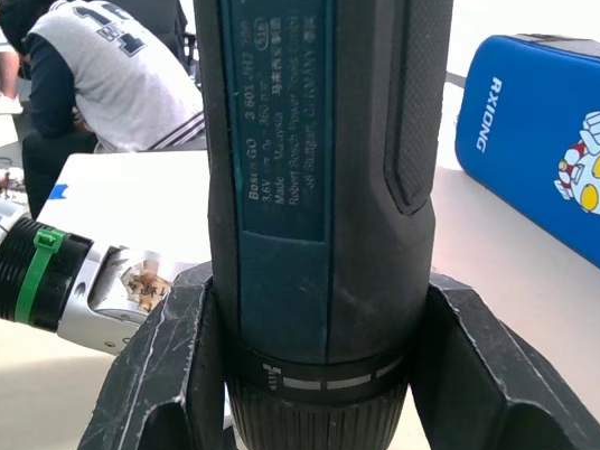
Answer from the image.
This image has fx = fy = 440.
<question>Ranking the point at x=424, y=255 and the point at x=484, y=138 by distance from the camera, which comes out farther?</question>
<answer>point at x=484, y=138</answer>
<question>Tell me whether the point at x=44, y=310 is closer to the camera than the point at x=579, y=64. True or false?</question>
<answer>True</answer>
<question>State how much farther from the camera the point at x=63, y=25 is than the point at x=441, y=330. (in centimetres) Leave out the unit.</question>
<answer>113.7</answer>
<question>From the camera, how far is the point at x=424, y=166? (in centimetres) Leave out the unit.</question>
<answer>6.3</answer>
